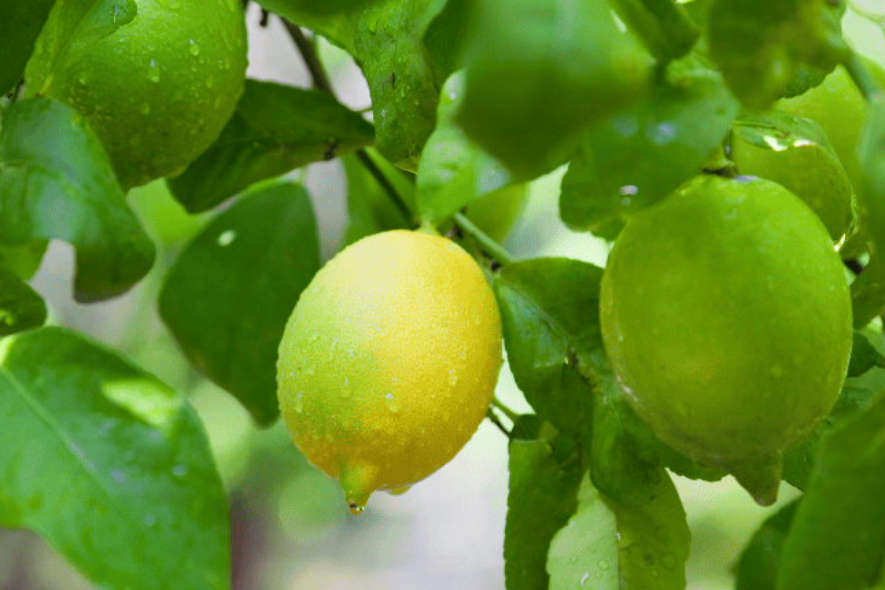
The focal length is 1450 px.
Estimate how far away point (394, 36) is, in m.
0.392
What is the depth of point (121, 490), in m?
0.325
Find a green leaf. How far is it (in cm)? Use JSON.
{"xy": [99, 476], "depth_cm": 32.6}
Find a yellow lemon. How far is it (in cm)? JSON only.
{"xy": [388, 362], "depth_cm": 39.6}
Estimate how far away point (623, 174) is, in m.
0.320
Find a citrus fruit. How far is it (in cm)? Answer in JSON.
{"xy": [729, 323], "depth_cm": 35.5}
